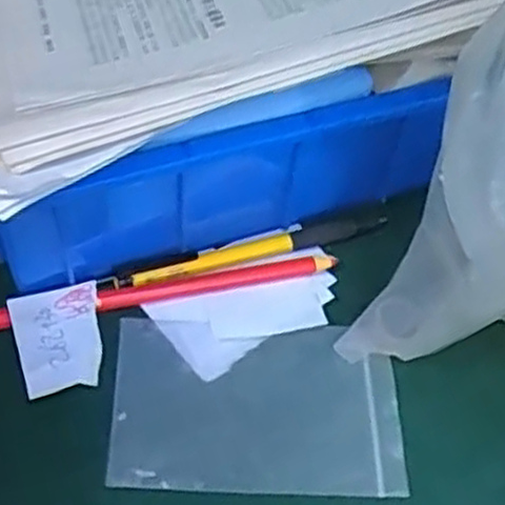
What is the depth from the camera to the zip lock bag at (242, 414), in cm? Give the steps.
Edge pixels: (112, 403), (399, 416)
True span across the line of sight ≈ 12.7 cm
Span in the image = √((399 - 112)² + (416 - 403)²) = 287 px
Focal length ≈ 800 px
Depth = focal length × true span / span in the image = 800 × 12.7 / 287 = 35.4 cm
